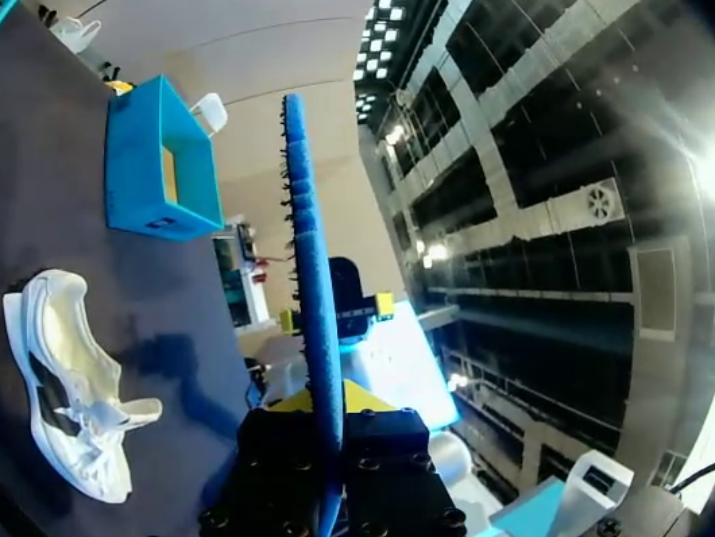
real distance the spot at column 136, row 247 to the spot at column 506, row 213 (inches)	208.5
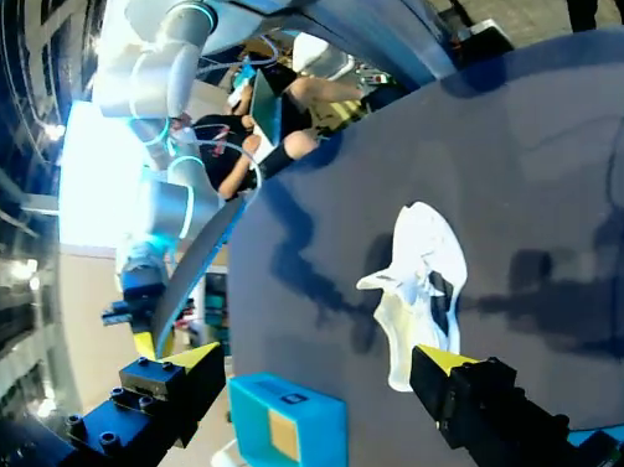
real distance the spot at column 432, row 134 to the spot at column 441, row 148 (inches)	1.4
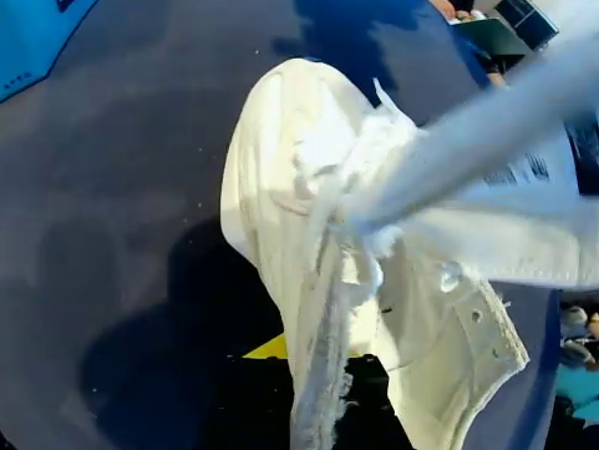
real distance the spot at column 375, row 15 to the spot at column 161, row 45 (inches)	11.3
